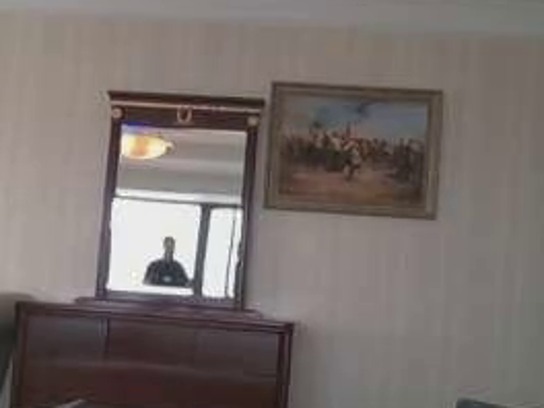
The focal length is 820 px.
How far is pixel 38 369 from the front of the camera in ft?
10.773

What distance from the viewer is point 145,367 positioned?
327.4 cm

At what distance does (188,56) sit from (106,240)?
0.962 metres

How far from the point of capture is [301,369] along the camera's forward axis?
3.730 meters

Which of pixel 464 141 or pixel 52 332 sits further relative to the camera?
pixel 464 141

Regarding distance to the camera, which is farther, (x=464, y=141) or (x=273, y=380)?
(x=464, y=141)

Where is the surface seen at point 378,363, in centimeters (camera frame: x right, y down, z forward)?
(48.3, 73.3, 372.8)

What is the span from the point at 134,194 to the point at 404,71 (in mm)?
1396

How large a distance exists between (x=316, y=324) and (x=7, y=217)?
1.553 meters

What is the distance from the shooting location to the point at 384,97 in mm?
3861

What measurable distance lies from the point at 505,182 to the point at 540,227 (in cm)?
26.0

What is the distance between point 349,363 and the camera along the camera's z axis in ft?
12.237

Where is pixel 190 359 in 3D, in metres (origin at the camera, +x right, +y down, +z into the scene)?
(-0.332, 0.634, 3.277)

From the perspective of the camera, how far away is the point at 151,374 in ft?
10.729

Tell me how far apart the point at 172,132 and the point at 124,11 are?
0.655 m

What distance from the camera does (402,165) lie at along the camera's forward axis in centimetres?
382.3

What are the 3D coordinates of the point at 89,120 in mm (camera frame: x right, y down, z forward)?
(-877, -399, 3879)

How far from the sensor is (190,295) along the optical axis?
12.340 feet

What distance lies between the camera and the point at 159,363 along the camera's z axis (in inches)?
128.96

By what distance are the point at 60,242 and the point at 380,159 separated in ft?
5.095

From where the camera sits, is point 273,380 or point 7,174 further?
point 7,174
